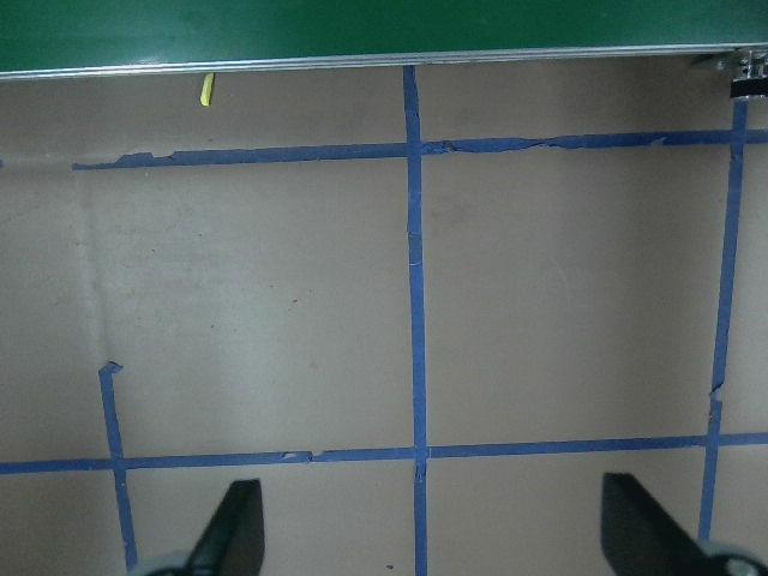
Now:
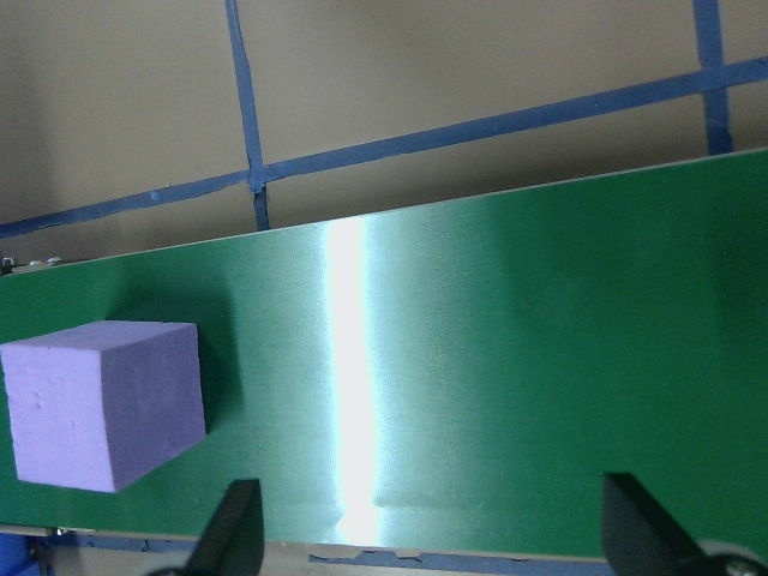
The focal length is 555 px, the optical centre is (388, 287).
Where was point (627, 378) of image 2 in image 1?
out of view
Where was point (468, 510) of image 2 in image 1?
[205, 35]
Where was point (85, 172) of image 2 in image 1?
out of view
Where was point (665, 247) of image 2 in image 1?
out of view
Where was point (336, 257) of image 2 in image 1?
out of view
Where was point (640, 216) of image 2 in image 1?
out of view
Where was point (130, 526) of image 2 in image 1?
out of view
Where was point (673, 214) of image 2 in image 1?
out of view
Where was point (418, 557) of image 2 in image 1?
[172, 160]
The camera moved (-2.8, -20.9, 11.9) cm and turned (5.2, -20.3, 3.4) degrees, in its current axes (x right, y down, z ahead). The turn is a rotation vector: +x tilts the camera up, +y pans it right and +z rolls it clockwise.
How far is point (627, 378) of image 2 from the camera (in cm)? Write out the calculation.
In image 1: out of view, so can't triangulate
Estimated depth ≈ 21.1 cm
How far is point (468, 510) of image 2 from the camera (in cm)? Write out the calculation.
In image 1: (205, 35)
Lens distortion: small
With the camera's turn undone = (205, 35) rotated by (-5.2, 20.3, -3.4) degrees = (399, 110)
Parallax in y = 110 - 510 = -400 px
Pixels from centre = 110 - 287 = -177 px
Depth = (focal length × move down - pixels from centre × move ahead) / parallax = (555 × (-20.9) - (-177) × 11.9) / (-400) = (-11599.5 - (-2106.3)) / (-400) = -9493.2 / (-400) = 23.7 cm
